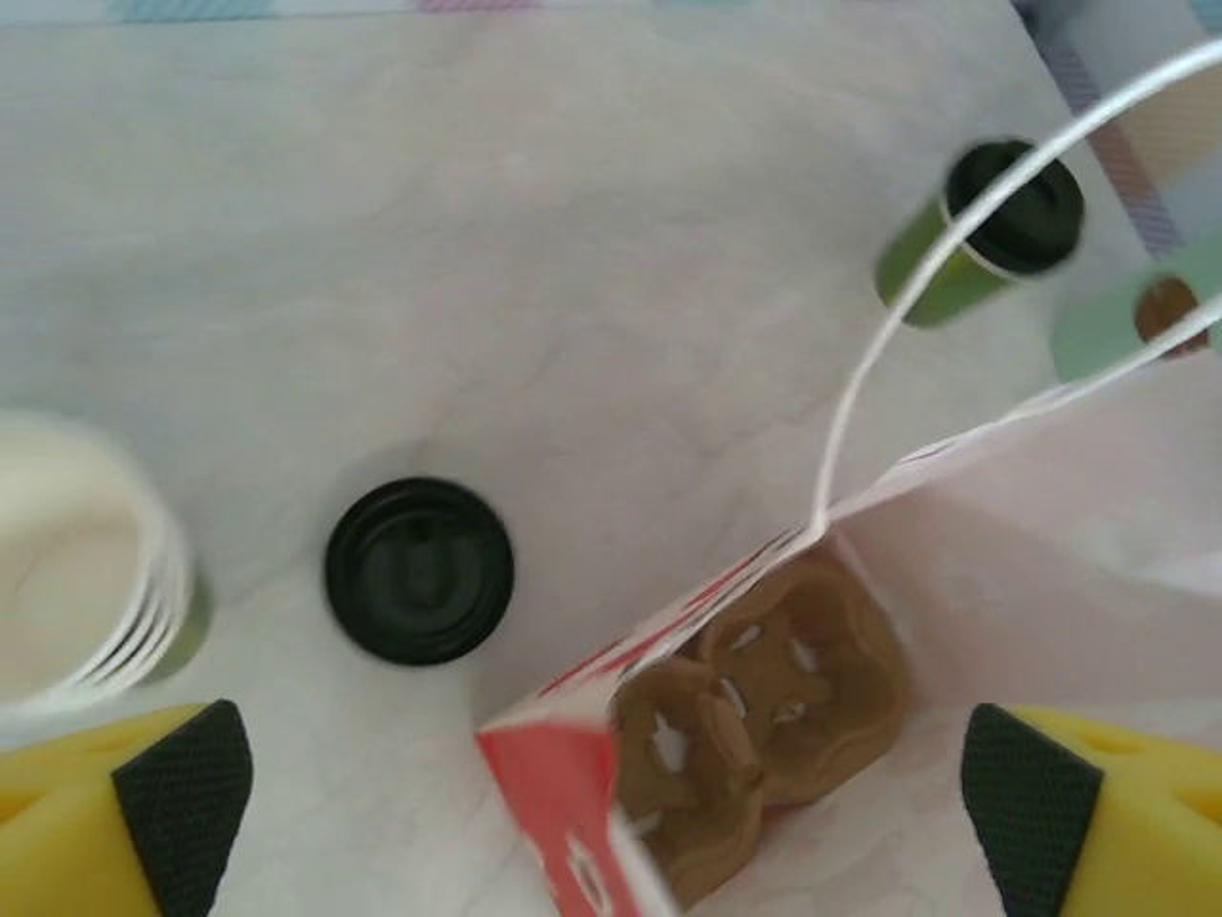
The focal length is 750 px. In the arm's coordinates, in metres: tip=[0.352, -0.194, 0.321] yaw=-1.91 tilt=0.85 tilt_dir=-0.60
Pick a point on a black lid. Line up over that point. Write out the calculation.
Black lid: at (417, 564)
Spot straight below the gripper: (430, 744)
Error right in the image ≈ -0.014 m
Error up in the image ≈ 0.083 m
Image right, in the arm's axes = (cos(yaw), sin(yaw)) = (cos(-1.91), sin(-1.91)) = (-0.333, -0.943)
Image up, in the arm's axes = (-sin(yaw), cos(yaw)) = (0.943, -0.333)
Move = error right × image right + error up × image up = -0.014 × (-0.333, -0.943) + 0.083 × (0.943, -0.333) = (0.083, -0.014) m
New position = tip + move = (0.352, -0.194) + (0.083, -0.014) = (0.435, -0.208) m
Distance to move = √(0.083² + (-0.014)²) = 0.084 m
Lined up to begin with (within 0.02 m)? 0.084 ≥ 0.02, so no
